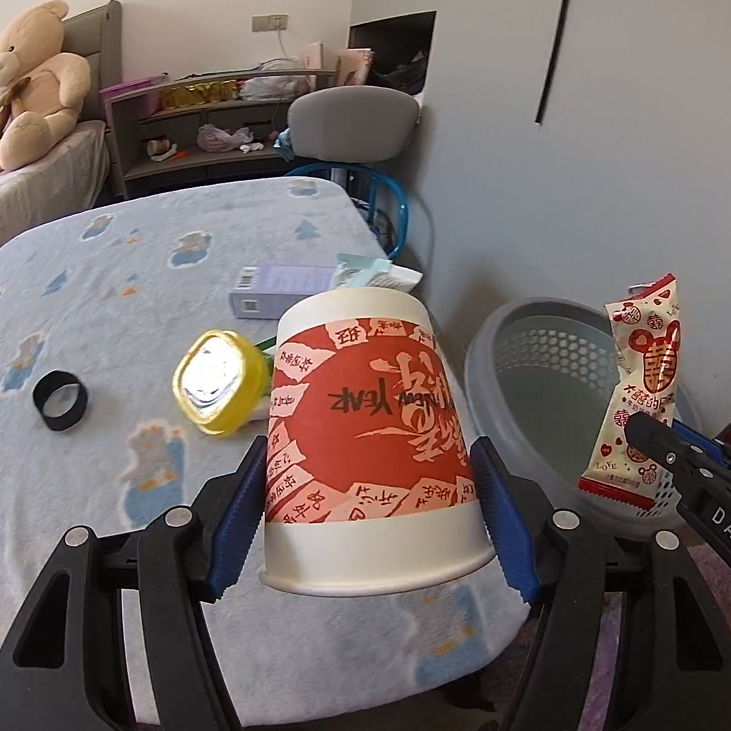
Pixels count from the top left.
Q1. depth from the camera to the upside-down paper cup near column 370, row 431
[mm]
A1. About 88 millimetres

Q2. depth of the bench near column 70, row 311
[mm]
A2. About 311 millimetres

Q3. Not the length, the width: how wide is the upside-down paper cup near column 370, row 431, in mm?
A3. About 55 millimetres

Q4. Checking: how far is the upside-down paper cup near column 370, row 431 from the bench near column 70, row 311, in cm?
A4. About 41 centimetres

